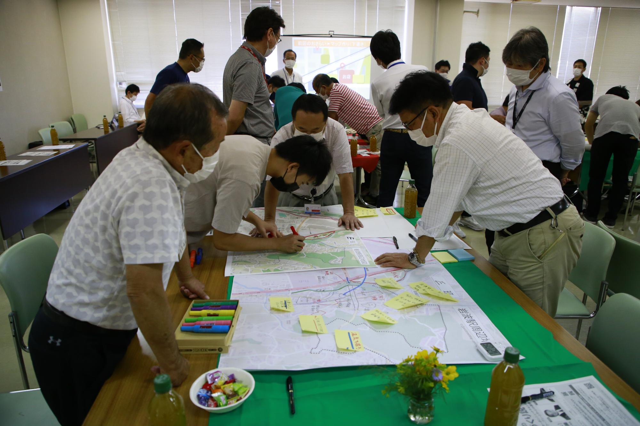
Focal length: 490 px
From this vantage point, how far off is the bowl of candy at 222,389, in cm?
about 122.9 centimetres
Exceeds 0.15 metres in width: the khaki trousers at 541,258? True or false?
true
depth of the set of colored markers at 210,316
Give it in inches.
about 58.5 inches
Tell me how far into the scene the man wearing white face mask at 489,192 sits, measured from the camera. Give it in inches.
about 69.5 inches
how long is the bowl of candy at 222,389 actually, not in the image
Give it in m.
about 0.169 metres
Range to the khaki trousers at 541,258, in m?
about 1.786 metres
